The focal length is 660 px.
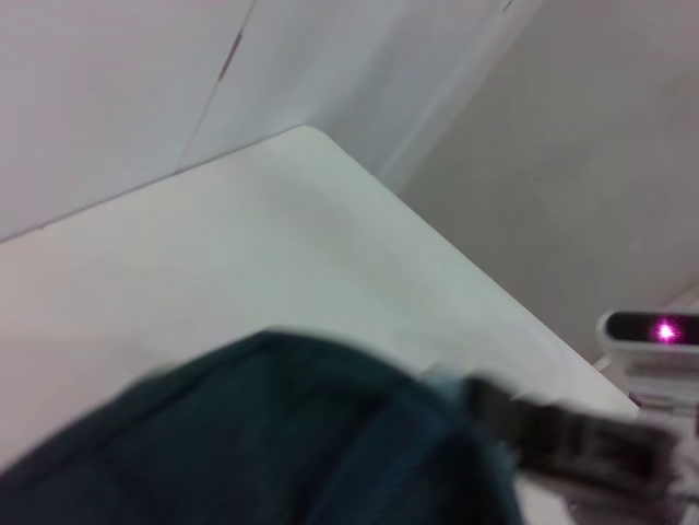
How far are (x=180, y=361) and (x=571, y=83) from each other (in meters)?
1.388

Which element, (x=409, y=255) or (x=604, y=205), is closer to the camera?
(x=409, y=255)

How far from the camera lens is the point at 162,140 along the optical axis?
1.756 feet

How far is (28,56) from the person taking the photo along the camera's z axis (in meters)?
0.354

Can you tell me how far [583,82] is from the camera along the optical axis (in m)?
1.576

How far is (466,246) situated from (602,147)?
1.492ft

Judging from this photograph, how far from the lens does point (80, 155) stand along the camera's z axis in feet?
1.509

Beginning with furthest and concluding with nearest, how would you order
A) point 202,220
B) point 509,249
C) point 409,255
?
point 509,249 → point 409,255 → point 202,220

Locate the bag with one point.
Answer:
(263, 439)

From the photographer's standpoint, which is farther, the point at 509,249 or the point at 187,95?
the point at 509,249

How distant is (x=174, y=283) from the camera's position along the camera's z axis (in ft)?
1.702

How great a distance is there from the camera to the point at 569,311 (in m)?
1.836

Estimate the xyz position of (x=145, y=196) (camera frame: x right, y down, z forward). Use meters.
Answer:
(-0.166, -0.059, 0.564)

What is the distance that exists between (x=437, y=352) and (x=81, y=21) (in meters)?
0.414

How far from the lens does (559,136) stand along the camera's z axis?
1652 mm

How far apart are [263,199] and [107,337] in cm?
23.6

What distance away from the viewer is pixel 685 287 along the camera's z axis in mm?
1666

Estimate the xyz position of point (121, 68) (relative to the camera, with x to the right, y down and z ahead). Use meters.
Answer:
(-0.140, -0.126, 0.426)
